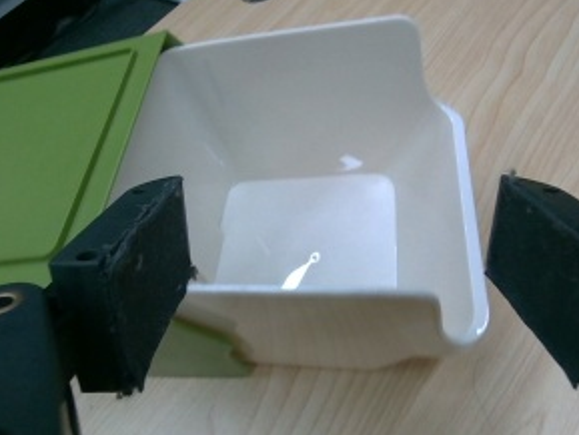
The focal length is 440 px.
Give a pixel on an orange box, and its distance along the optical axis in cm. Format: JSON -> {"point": null, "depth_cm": null}
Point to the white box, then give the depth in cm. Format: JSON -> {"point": [317, 223], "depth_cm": 27.9}
